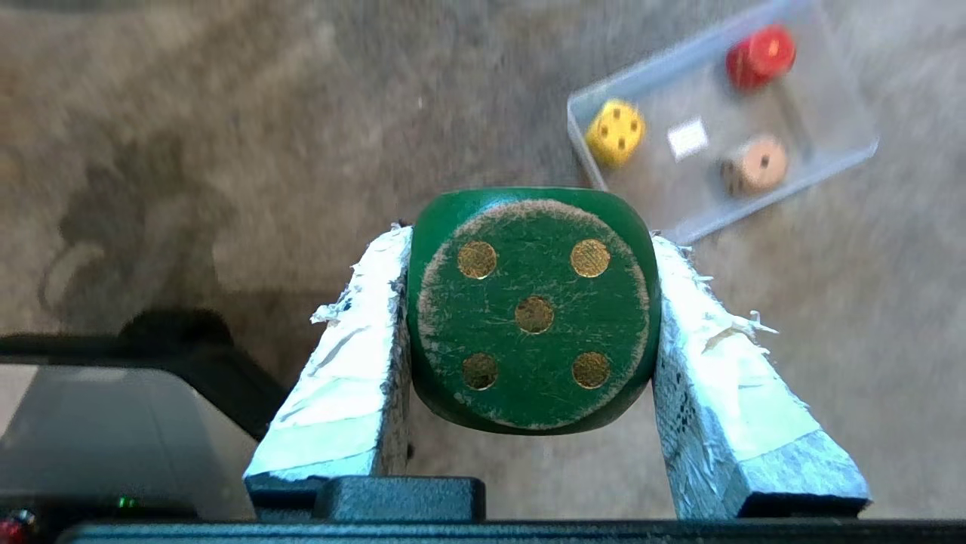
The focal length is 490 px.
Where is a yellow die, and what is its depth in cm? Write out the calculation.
Pixel: (615, 133)
Opposite edges: (597, 160), (633, 106)
Span in pixels = √((633 − 597)² + (160 − 106)²) = 65 px
True span ≈ 6.5 cm
Distance from the camera = focal length × true span / span in pixels = 490 × 6.5 / 65 = 49.0 cm
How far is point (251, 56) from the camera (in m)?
0.555
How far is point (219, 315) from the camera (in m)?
0.578
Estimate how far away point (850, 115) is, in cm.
52.1
